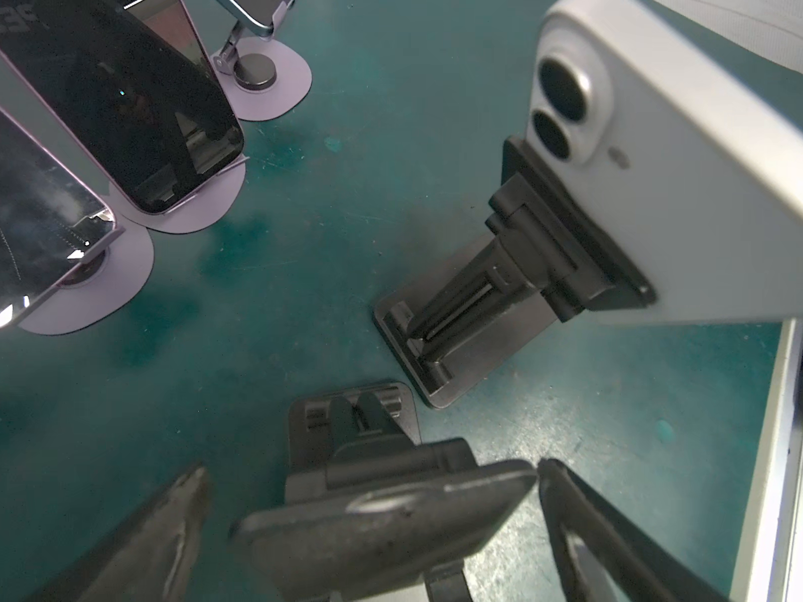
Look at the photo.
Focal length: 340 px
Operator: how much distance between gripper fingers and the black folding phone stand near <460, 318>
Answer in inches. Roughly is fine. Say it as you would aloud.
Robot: three inches
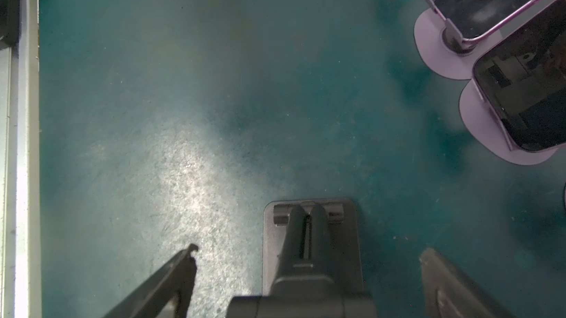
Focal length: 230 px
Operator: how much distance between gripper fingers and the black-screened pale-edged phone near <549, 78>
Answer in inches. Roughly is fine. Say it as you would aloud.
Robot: seven inches
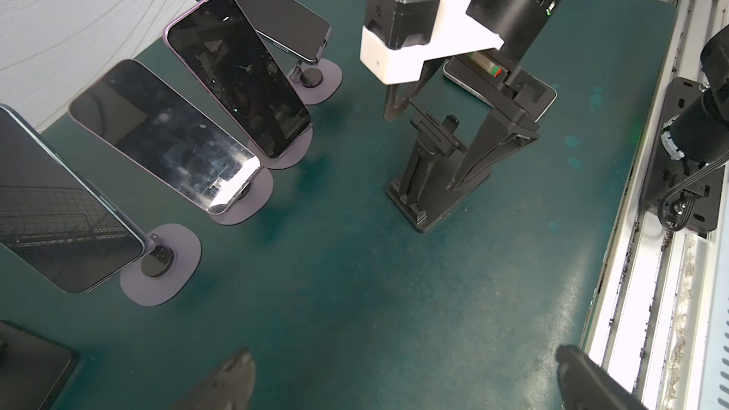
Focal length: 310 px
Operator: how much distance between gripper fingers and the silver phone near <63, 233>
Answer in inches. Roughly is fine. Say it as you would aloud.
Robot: thirteen inches
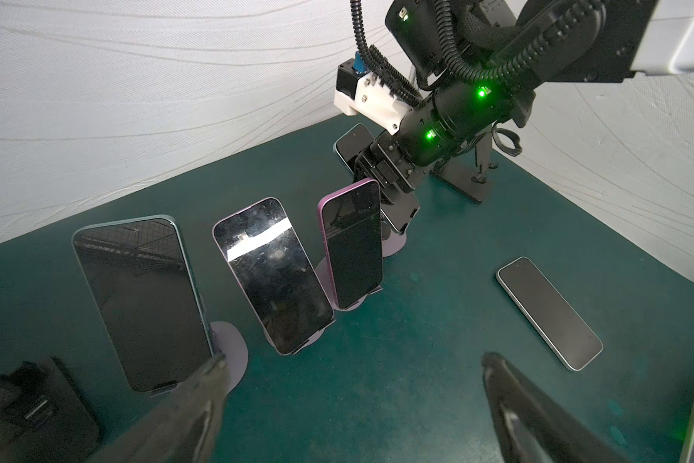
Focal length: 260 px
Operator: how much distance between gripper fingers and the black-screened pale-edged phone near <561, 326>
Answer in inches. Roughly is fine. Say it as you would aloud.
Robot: sixteen inches
